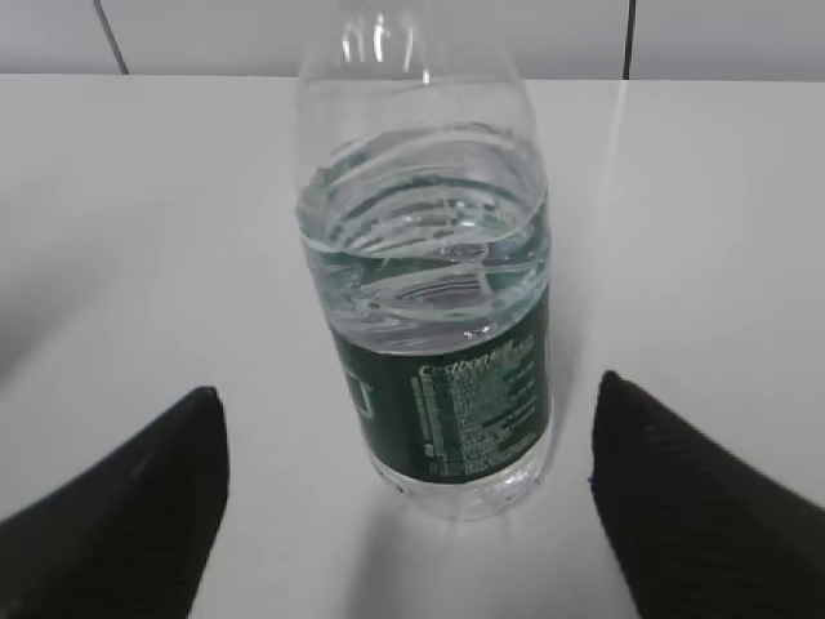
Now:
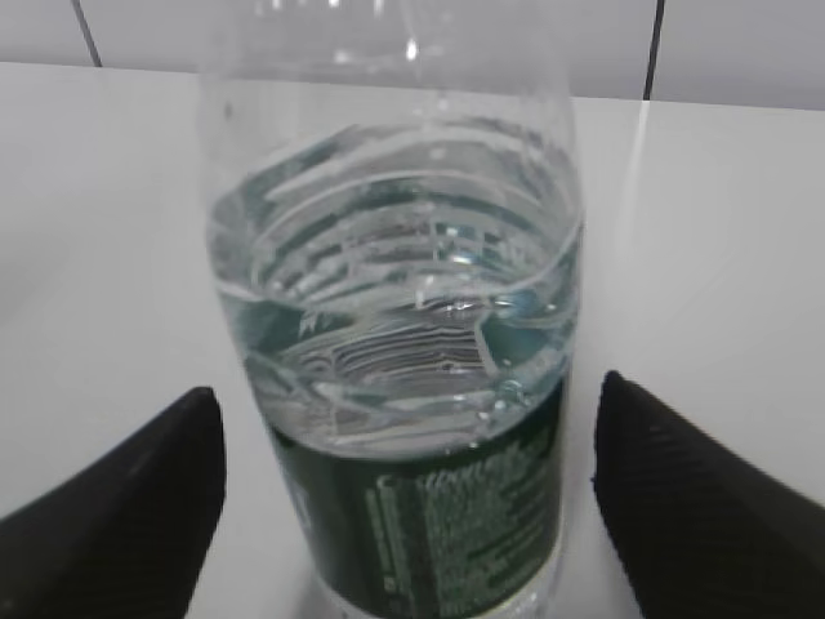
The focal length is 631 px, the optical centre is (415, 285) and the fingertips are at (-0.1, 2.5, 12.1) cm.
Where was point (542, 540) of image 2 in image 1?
[535, 419]
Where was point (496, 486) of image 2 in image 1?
[499, 373]
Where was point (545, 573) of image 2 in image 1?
[541, 445]
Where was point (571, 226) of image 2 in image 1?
[540, 195]
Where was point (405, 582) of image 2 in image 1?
[440, 447]
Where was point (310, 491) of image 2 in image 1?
[371, 384]
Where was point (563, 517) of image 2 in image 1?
[553, 405]
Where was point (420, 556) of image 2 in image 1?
[450, 425]
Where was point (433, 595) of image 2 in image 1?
[460, 455]
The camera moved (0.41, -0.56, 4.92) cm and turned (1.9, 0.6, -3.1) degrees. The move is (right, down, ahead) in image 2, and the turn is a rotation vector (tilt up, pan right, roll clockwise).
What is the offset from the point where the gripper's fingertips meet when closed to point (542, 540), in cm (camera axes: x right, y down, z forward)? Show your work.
Same point in image 1: (535, 419)
Lens distortion: small
Without the rotation = (535, 419) rotated by (-1.9, -0.6, 3.1) degrees = (521, 447)
Parallax in y = 447 - 540 = -93 px
Pixels from centre = 447 - 285 = 162 px
Depth = (focal length · move down - pixels from centre · move ahead) / parallax = (631 · (-0.56) - 162 · 4.92) / (-93) = (-353.36 - 797.04) / (-93) = -1150.4 / (-93) = 12.4 cm
Right of the camera = (x - centre x) · depth / focal length = (542 - 415) · 12.4 / 631 = 2.5 cm
Down from the camera = (y - centre y) · depth / focal length = (540 - 285) · 12.4 / 631 = 5.0 cm
Offset = (right, down, depth) - fingertips = (2.5, 5.0, 12.4) - (-0.1, 2.5, 12.1) = (2.6, 2.5, 0.3) cm
Is that point where the fingertips would close? no
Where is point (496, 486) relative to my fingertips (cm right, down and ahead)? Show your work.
Same point in image 1: (499, 373)
Lens distortion: small
Without the rotation = (499, 373) rotated by (-1.9, -0.6, 3.1) degrees = (487, 399)
Parallax in y = 399 - 486 = -87 px
Pixels from centre = 399 - 285 = 114 px
Depth = (focal length · move down - pixels from centre · move ahead) / parallax = (631 · (-0.56) - 114 · 4.92) / (-87) = (-353.36 - 560.88) / (-87) = -914.24 / (-87) = 10.5 cm
Right of the camera = (x - centre x) · depth / focal length = (496 - 415) · 10.5 / 631 = 1.3 cm
Down from the camera = (y - centre y) · depth / focal length = (486 - 285) · 10.5 / 631 = 3.3 cm
Offset = (right, down, depth) - fingertips = (1.3, 3.3, 10.5) - (-0.1, 2.5, 12.1) = (1.4, 0.8, -1.6) cm
Is that point where the fingertips would close? yes
